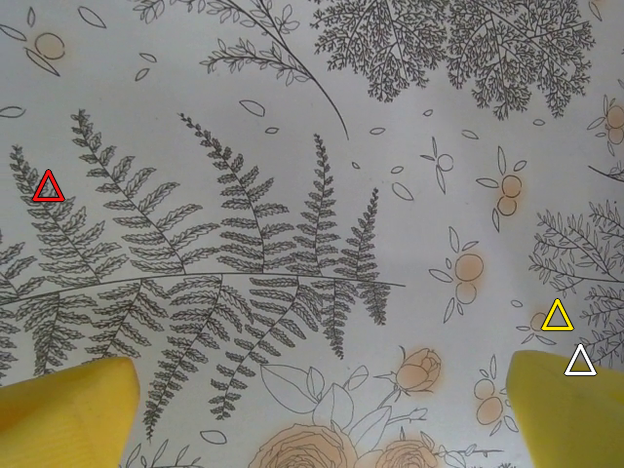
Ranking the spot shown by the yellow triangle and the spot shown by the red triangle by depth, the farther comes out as the spot shown by the yellow triangle.
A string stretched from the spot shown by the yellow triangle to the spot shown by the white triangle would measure 2.5cm.
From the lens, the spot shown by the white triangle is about 16.6cm away.
